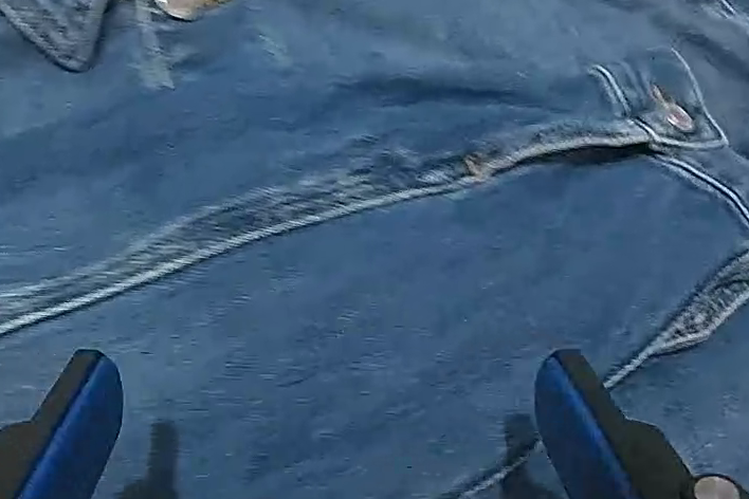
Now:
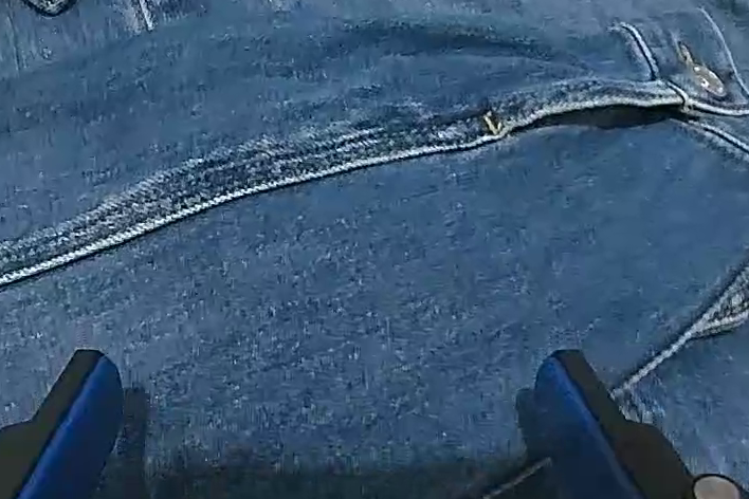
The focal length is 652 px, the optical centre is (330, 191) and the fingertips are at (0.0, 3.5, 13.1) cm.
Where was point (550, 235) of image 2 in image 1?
[528, 264]
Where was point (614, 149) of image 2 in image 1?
[587, 185]
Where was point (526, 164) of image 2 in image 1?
[507, 201]
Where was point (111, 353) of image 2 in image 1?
[139, 374]
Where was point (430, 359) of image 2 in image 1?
[421, 375]
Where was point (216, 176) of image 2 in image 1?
[232, 220]
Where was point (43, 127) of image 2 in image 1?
[72, 175]
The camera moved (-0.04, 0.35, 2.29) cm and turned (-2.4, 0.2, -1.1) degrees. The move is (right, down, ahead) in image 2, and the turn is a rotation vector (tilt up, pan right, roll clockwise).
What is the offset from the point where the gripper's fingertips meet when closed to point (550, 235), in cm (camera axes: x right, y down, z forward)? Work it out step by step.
Match in image 1: (528, 264)
Lens distortion: too large to triangulate
Depth ~ 16.0 cm
Right of the camera ~ 5.6 cm
Down from the camera ~ 1.1 cm
Offset = (right, down, depth) - fingertips = (5.6, 1.1, 16.0) - (0.0, 3.5, 13.1) = (5.6, -2.4, 2.9) cm
Between the fingers? no
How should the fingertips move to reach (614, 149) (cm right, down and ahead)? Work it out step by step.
Match in image 1: (587, 185)
Lens distortion: too large to triangulate
Depth ~ 17.7 cm
Right of the camera ~ 8.3 cm
Down from the camera ~ -1.2 cm
Offset = (right, down, depth) - fingertips = (8.3, -1.2, 17.7) - (0.0, 3.5, 13.1) = (8.3, -4.7, 4.6) cm
Between the fingers? no
